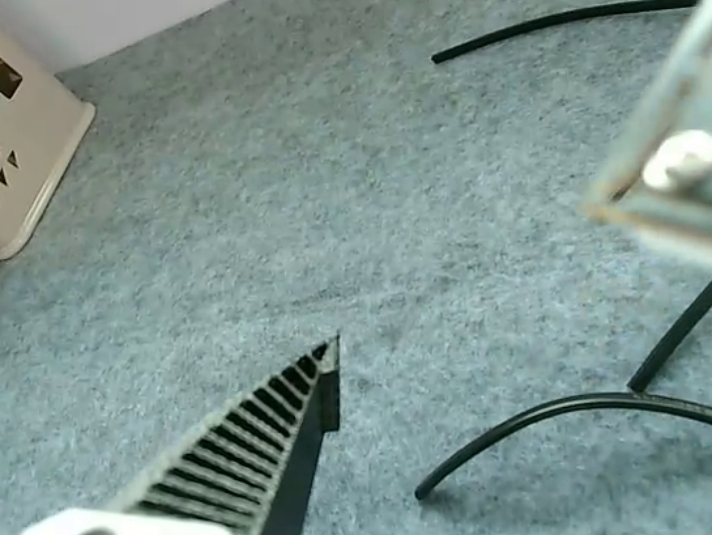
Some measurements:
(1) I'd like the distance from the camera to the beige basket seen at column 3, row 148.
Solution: about 403 mm
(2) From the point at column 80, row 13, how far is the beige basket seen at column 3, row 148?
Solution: about 152 mm
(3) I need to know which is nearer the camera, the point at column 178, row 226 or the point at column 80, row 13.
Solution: the point at column 178, row 226
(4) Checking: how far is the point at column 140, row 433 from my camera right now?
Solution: about 257 mm
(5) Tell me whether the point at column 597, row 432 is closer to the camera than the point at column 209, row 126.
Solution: yep
